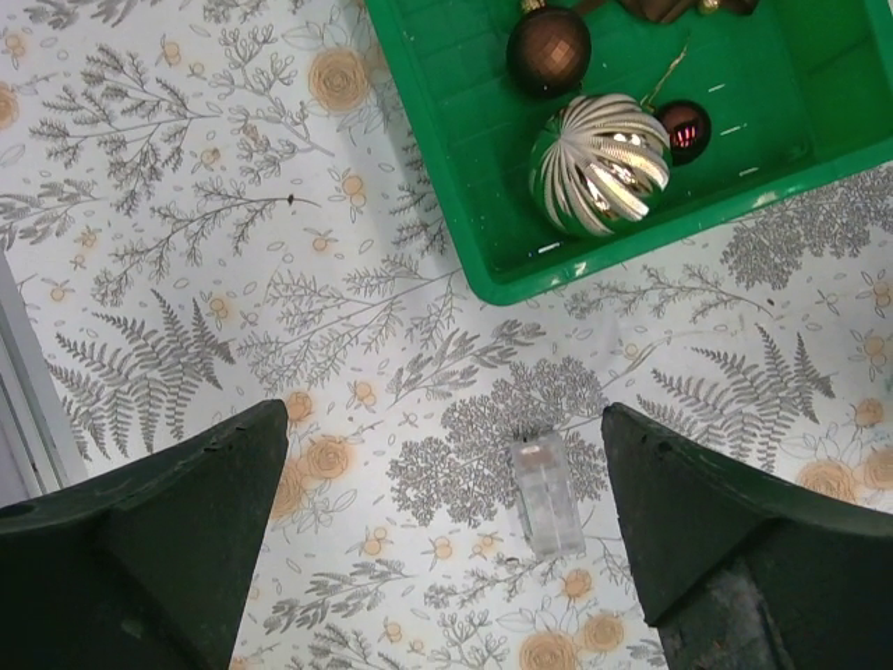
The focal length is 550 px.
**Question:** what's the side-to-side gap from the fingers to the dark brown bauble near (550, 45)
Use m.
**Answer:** Right by 0.056 meters

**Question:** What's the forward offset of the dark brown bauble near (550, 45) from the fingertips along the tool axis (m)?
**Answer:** ~0.229 meters

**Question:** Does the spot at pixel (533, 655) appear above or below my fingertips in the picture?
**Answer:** Below

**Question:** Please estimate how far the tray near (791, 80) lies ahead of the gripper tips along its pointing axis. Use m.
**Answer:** ~0.253 meters

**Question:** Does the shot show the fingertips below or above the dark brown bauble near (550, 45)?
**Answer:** Below

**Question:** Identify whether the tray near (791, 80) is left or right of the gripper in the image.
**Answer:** Right

